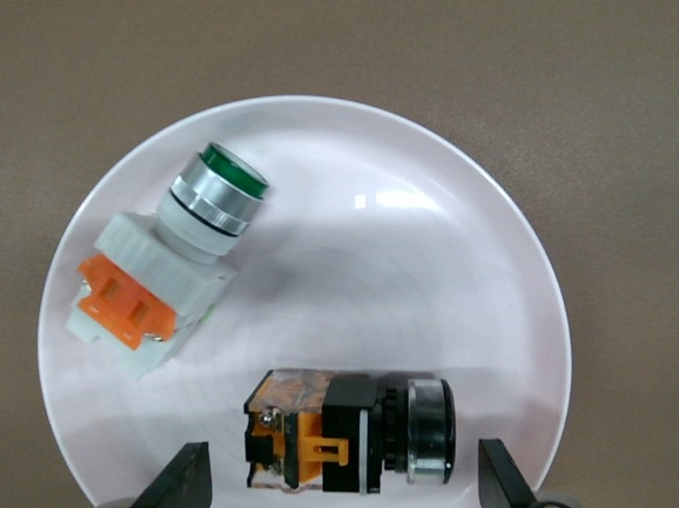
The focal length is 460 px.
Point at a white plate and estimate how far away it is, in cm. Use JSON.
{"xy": [385, 257], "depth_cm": 16.2}
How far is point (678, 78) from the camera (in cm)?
15.3
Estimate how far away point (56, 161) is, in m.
0.167
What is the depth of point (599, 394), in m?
0.170
